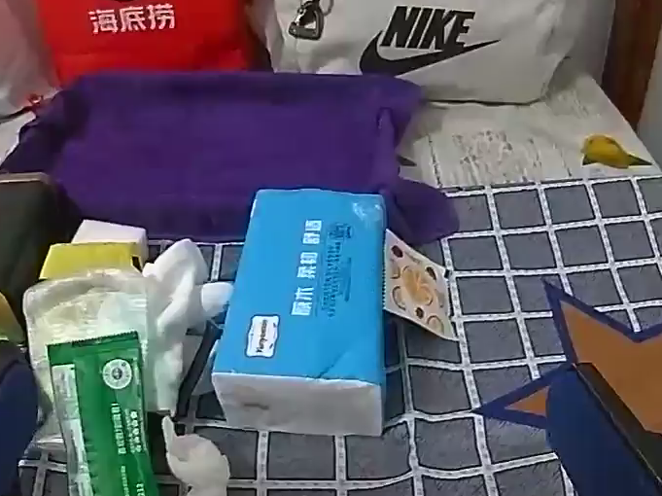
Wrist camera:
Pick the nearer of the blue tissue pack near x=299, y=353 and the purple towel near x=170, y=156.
I'd say the blue tissue pack.
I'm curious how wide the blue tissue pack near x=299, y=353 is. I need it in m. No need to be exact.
Roughly 0.08 m.
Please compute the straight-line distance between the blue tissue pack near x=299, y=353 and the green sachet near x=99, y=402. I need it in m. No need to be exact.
About 0.11 m apart.
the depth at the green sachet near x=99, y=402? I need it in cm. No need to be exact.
About 30 cm.
